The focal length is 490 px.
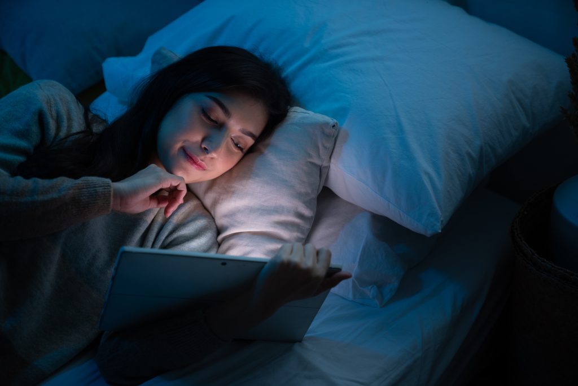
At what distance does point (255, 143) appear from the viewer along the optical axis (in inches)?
44.4

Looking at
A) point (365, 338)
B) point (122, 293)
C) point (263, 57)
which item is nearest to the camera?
point (122, 293)

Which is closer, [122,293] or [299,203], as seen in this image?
[122,293]

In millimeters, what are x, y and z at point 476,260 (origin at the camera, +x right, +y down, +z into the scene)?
(454, 164, 1195)

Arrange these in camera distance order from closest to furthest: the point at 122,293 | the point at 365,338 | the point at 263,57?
the point at 122,293 < the point at 365,338 < the point at 263,57

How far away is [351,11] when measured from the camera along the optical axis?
1.20m

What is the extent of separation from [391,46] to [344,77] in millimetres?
149

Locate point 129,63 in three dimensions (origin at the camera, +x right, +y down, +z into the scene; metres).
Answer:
(-0.46, -0.37, 1.41)

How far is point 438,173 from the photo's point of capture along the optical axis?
3.23 feet

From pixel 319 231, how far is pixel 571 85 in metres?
0.70

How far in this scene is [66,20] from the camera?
155 centimetres

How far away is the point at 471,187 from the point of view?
106cm

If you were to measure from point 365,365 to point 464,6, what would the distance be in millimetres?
1109

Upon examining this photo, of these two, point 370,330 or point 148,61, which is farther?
point 148,61

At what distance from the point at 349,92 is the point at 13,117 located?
701mm

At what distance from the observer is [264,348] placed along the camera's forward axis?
3.11ft

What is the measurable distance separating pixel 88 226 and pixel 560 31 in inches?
50.1

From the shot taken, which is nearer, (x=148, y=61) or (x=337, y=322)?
(x=337, y=322)

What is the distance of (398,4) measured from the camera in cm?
125

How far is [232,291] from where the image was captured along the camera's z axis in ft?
2.65

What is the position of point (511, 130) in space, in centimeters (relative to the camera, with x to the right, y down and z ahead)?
(49, -14, 109)

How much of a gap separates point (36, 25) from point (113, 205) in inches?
38.8

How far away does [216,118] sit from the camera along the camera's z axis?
3.38ft
